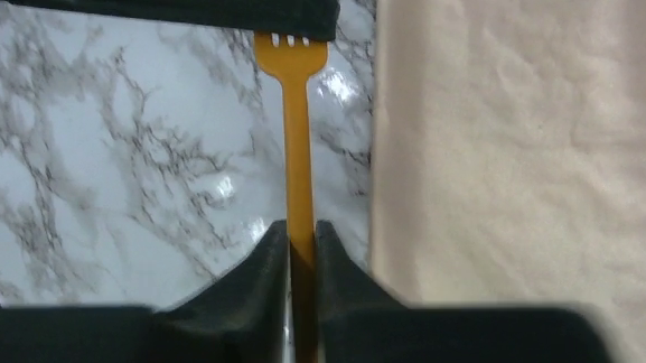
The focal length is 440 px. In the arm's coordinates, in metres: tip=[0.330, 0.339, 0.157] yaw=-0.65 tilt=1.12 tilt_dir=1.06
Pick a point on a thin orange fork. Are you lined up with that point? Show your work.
Thin orange fork: at (299, 61)
Where the gripper would land if lowered vertically: (371, 250)
Error right in the image ≈ 0.006 m (measured parallel to the ground, though from here the point appears left of the landing spot)
Error up in the image ≈ 0.051 m
Image right, in the arm's axes = (cos(yaw), sin(yaw)) = (cos(-0.65), sin(-0.65)) = (0.796, -0.605)
Image up, in the arm's axes = (-sin(yaw), cos(yaw)) = (0.605, 0.796)
Move = error right × image right + error up × image up = 0.006 × (0.796, -0.605) + 0.051 × (0.605, 0.796) = (0.036, 0.037) m
Target = tip + move = (0.330, 0.339) + (0.036, 0.037) = (0.366, 0.376) m
Length of the move = √(0.036² + 0.037²) = 0.052 m
Lined up (within 0.02 m)? 0.052 ≥ 0.02, so no
